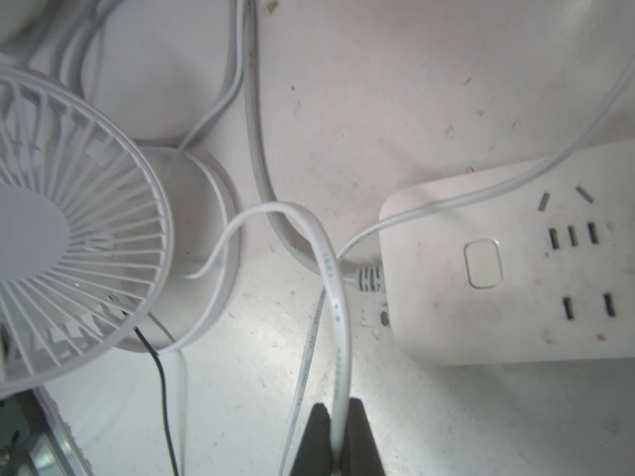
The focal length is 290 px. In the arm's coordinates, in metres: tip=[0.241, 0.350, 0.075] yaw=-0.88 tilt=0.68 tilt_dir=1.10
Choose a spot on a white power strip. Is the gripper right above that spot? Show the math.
White power strip: at (525, 270)
Where the gripper would land: (346, 364)
Gap right in the image ≈ 0.074 m
Gap up in the image ≈ 0.044 m
Image right, in the arm's axes = (cos(yaw), sin(yaw)) = (cos(-0.88), sin(-0.88)) = (0.637, -0.771)
Image up, in the arm's axes = (-sin(yaw), cos(yaw)) = (0.771, 0.637)
Move = gap right × image right + gap up × image up = 0.074 × (0.637, -0.771) + 0.044 × (0.771, 0.637) = (0.081, -0.029) m
New position = tip + move = (0.241, 0.350) + (0.081, -0.029) = (0.322, 0.321) m
Length of the move = √(0.081² + (-0.029)²) = 0.086 m
Lined up (within 0.02 m)? 0.086 ≥ 0.02, so no
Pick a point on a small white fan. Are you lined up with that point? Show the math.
Small white fan: at (1, 231)
Where the gripper would land: (346, 364)
Gap right in the image ≈ -0.136 m
Gap up in the image ≈ 0.060 m
Image right, in the arm's axes = (cos(yaw), sin(yaw)) = (cos(-0.88), sin(-0.88)) = (0.637, -0.771)
Image up, in the arm's axes = (-sin(yaw), cos(yaw)) = (0.771, 0.637)
Move = gap right × image right + gap up × image up = -0.136 × (0.637, -0.771) + 0.060 × (0.771, 0.637) = (-0.040, 0.143) m
New position = tip + move = (0.241, 0.350) + (-0.040, 0.143) = (0.201, 0.493) m
Length of the move = √((-0.040)² + 0.143²) = 0.148 m
Lined up (within 0.02 m)? 0.148 ≥ 0.02, so no
